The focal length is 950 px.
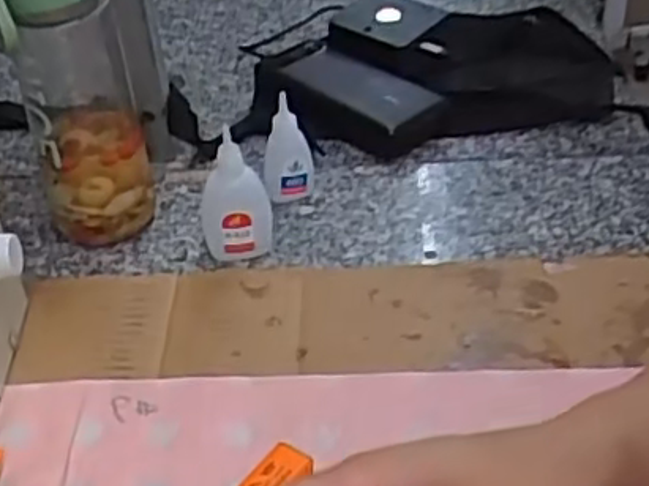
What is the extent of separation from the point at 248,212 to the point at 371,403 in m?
0.159

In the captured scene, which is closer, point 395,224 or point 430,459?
point 430,459

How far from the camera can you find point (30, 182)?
71.6 centimetres

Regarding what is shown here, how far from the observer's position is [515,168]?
2.227ft

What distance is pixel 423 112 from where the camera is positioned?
0.714 meters

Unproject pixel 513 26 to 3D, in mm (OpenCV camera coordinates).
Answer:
(152, -175, 795)

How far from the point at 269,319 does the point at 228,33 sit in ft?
1.323

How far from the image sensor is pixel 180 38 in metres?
0.884

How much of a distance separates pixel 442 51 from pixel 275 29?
19.3 centimetres

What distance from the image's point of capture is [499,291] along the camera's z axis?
567mm

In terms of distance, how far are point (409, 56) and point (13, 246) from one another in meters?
0.374

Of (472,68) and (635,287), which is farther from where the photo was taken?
(472,68)

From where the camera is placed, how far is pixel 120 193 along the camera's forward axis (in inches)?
24.72

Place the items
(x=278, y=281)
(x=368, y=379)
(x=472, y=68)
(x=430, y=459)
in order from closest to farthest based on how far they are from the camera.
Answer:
(x=430, y=459)
(x=368, y=379)
(x=278, y=281)
(x=472, y=68)

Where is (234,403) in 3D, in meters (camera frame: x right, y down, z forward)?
(-0.049, 0.087, 0.511)

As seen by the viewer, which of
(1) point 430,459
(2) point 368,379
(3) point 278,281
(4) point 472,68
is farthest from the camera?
(4) point 472,68

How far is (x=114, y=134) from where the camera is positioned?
0.629 meters

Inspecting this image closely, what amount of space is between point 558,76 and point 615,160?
0.365 ft

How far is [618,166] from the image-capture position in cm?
66.4

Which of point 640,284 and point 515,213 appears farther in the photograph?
point 515,213

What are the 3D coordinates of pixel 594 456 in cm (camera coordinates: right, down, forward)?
(8.0, 6.4, 28.9)

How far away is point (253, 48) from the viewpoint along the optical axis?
0.872 m

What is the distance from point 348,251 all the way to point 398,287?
5.5 centimetres
